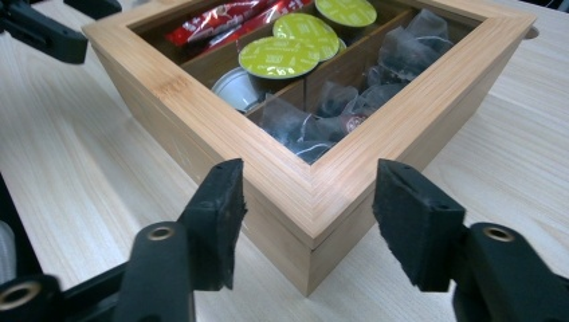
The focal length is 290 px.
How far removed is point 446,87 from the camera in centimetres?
15.9

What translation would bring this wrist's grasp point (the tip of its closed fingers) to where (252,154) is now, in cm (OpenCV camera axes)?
(-2.3, -0.9, 2.0)

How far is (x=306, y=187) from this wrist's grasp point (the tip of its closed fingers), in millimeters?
10

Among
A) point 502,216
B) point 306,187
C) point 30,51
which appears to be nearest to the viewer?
point 306,187

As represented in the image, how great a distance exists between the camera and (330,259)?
15.9 centimetres

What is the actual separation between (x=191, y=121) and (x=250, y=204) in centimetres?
5.1

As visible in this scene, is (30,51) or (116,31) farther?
(30,51)

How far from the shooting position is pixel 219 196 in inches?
2.86

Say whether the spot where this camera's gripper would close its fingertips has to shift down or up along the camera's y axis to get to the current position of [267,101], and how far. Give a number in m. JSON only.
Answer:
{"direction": "up", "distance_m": 0.042}

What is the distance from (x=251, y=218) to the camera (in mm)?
160

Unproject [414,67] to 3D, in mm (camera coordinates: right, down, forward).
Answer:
(92, -66, 205)

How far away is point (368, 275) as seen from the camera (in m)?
0.18

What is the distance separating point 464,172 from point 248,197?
0.18m

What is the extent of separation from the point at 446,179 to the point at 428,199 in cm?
17.8

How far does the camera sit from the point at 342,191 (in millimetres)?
120

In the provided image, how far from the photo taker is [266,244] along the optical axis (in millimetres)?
171

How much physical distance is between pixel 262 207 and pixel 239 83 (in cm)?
11.4

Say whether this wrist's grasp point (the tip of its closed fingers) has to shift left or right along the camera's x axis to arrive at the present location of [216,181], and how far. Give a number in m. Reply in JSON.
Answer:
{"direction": "left", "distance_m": 0.027}

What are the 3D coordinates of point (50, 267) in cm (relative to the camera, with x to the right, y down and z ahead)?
(-15.4, 7.1, 19.1)

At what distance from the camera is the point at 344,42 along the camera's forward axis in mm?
243

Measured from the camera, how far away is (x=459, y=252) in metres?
0.07

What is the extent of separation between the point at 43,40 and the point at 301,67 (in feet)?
0.54

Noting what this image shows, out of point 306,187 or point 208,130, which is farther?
point 208,130

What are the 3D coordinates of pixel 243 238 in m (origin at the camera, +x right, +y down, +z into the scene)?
(-0.028, 0.053, 0.200)

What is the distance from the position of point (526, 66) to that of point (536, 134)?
10.9 centimetres

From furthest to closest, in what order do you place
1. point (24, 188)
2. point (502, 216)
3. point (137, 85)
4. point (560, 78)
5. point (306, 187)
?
point (560, 78) → point (24, 188) → point (502, 216) → point (137, 85) → point (306, 187)

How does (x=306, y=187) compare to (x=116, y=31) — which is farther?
(x=116, y=31)
